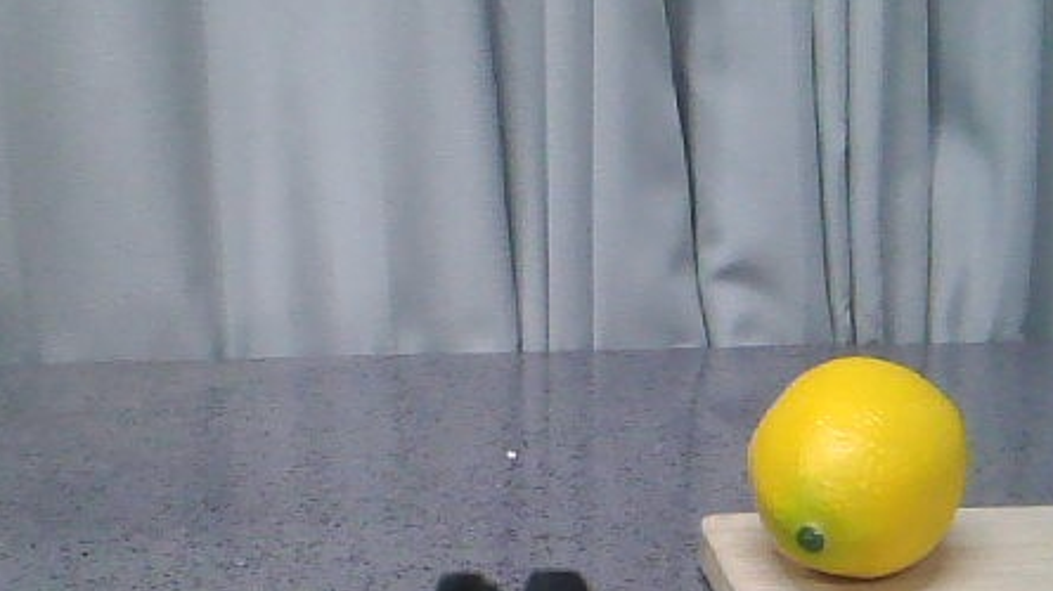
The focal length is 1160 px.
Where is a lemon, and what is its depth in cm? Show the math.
Pixel: (860, 443)
Opposite edges: (750, 440), (962, 492)
Span in the image = √((962 - 750)² + (492 - 440)²) = 218 px
Real span ≈ 6.7 cm
Distance = focal length × real span / span in the image = 1160 × 6.7 / 218 = 35.7 cm
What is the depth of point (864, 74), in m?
0.72
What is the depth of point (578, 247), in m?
0.76
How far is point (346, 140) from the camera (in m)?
0.74
